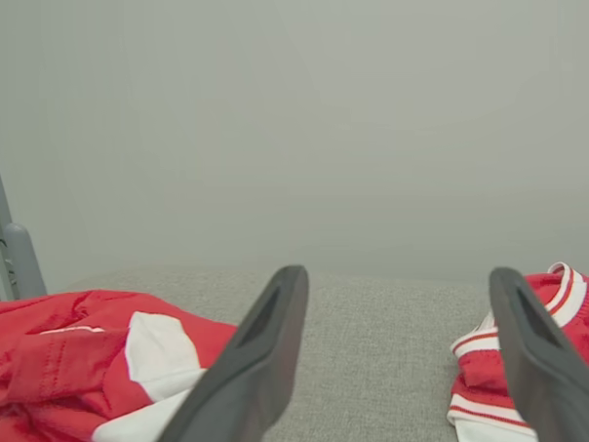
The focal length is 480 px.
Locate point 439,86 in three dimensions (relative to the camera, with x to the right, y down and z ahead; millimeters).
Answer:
(190, -179, 620)

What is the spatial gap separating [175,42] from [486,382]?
62.7 cm

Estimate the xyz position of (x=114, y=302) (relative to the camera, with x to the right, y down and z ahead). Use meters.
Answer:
(-0.117, 0.056, 0.353)

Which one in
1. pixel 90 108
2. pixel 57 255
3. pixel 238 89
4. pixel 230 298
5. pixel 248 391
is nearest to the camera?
pixel 248 391

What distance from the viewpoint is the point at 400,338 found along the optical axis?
33.3cm

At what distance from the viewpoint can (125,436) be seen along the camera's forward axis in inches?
9.08

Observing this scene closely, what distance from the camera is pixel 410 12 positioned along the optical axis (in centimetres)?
60.1

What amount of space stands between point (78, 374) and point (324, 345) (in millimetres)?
147

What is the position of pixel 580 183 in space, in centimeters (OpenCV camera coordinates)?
(39.4, -5.4, 60.1)

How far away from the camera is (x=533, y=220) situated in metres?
0.639

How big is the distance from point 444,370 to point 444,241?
425 mm

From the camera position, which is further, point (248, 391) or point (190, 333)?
point (190, 333)

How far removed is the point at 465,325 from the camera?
344mm

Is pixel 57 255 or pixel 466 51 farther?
pixel 57 255

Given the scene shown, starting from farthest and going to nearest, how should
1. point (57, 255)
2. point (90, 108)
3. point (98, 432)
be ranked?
point (57, 255), point (90, 108), point (98, 432)

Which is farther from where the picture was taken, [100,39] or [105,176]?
[105,176]

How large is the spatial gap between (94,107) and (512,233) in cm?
64.1

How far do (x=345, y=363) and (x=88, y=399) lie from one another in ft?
0.471

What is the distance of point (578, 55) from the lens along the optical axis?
55.0cm

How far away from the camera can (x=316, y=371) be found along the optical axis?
12.08 inches

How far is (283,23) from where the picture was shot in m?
0.658

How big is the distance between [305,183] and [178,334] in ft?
1.497

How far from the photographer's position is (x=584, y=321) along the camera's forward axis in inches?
10.31
